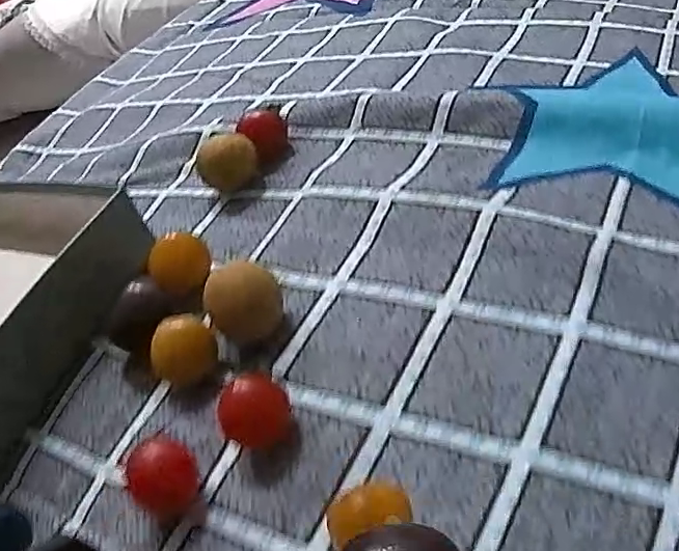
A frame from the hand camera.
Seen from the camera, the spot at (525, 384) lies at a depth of 0.16 m.
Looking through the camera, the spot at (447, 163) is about 0.24 m away.
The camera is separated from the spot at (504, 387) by 0.16 m.
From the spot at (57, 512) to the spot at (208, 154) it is 0.15 m.
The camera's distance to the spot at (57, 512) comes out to 0.18 m.
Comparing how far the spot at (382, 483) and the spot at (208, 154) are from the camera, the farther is the spot at (208, 154).
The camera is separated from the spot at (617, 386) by 0.15 m.
